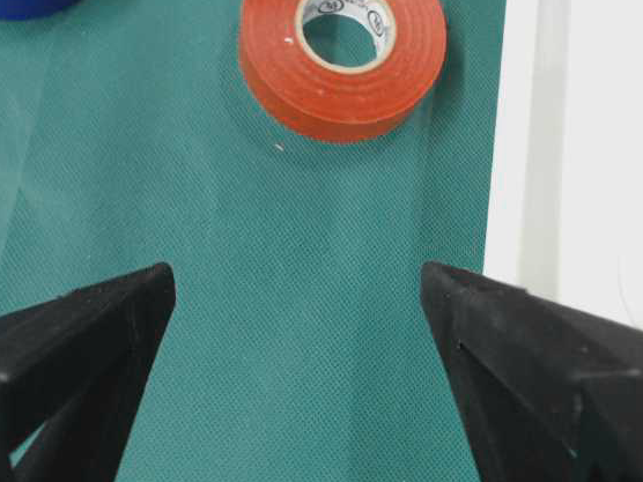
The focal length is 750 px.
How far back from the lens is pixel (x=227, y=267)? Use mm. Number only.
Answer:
254
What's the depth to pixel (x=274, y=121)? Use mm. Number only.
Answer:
271
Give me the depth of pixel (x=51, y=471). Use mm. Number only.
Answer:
116
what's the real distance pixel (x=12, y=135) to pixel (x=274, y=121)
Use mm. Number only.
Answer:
90
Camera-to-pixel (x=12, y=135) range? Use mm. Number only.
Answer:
253
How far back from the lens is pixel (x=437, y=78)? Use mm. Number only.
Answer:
287
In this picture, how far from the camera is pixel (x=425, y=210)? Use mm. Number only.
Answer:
272
